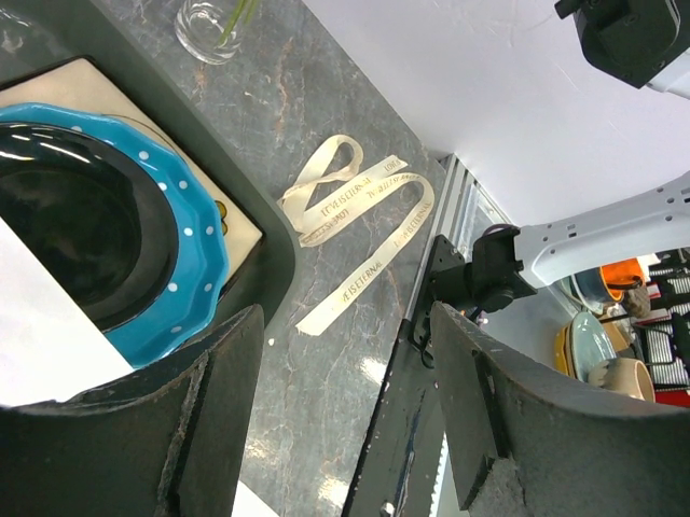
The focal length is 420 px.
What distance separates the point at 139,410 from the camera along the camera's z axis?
6.3 centimetres

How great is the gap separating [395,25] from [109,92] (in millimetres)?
467

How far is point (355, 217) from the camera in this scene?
55.0cm

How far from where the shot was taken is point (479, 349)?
0.100 metres

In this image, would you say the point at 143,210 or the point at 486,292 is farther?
the point at 486,292

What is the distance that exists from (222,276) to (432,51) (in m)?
0.528

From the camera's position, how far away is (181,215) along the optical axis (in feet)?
1.126

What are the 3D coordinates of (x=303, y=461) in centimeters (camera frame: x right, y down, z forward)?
(-4.5, 19.1, 39.8)

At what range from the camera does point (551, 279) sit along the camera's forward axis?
49.3 cm

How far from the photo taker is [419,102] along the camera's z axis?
0.733 m

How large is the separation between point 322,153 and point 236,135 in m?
0.121

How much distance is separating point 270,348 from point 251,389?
28.6cm

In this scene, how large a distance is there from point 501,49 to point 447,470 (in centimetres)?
60.1

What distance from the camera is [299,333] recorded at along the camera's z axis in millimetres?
439

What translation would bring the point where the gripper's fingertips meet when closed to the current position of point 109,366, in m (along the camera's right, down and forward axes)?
(-0.137, 0.043, 0.091)

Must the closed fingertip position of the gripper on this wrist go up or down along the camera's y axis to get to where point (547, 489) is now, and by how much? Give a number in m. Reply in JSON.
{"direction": "down", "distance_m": 0.017}

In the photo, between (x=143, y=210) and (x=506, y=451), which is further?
(x=143, y=210)

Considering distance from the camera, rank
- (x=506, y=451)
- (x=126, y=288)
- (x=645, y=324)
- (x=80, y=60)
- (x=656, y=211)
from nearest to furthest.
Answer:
(x=506, y=451)
(x=126, y=288)
(x=80, y=60)
(x=656, y=211)
(x=645, y=324)

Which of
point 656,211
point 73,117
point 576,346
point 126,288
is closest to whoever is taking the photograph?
point 126,288

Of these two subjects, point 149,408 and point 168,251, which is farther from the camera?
point 168,251

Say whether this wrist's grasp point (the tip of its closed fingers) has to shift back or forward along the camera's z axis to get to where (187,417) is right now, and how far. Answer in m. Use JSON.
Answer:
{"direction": "back", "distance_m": 0.069}

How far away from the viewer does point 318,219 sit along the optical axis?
0.506 metres

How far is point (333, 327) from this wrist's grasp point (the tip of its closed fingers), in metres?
0.328

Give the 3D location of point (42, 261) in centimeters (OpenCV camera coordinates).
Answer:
(-19.4, 0.1, 26.3)

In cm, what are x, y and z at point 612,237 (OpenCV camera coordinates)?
(26.9, -2.3, 43.1)

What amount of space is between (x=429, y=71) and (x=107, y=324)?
61.8 cm

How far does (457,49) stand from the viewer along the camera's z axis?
651mm
